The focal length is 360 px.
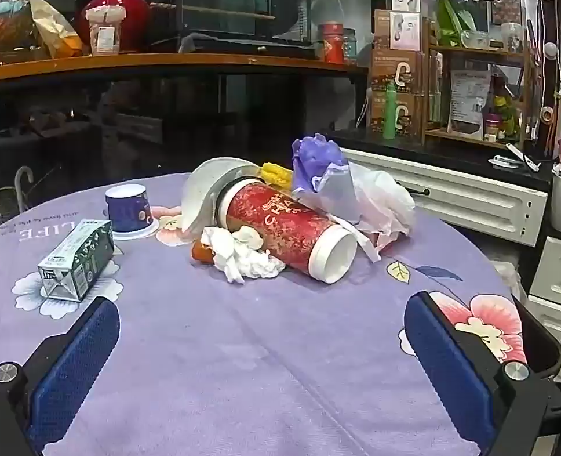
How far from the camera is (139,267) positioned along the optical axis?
406mm

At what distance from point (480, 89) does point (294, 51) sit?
0.648m

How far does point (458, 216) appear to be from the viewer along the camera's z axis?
35.59 inches

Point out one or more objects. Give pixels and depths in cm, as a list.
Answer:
- milk carton (77, 260): 32.5 cm
- wooden shelf (122, 68): 67.5 cm
- purple bag (316, 161): 40.4 cm
- upturned blue cup (128, 210): 47.2 cm
- round table (238, 387): 25.0 cm
- red paper cup (290, 228): 38.7 cm

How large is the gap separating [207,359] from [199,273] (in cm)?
14.1

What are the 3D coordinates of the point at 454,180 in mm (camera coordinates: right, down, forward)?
(478, -122, 885)

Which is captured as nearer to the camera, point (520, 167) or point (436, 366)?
point (436, 366)

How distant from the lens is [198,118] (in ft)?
6.073

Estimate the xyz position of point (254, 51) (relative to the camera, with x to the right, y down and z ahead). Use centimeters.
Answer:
(-7.7, -54.7, 101.3)

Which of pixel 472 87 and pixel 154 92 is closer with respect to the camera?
pixel 472 87

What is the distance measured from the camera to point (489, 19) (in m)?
0.921

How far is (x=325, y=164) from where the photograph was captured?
39.2 cm

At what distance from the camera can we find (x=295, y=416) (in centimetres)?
22.6

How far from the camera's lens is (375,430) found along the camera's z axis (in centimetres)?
21.2

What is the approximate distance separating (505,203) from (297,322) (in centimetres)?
75.6

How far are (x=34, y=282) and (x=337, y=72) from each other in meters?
1.243

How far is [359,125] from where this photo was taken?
1.399 m

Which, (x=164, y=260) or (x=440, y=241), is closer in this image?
(x=164, y=260)
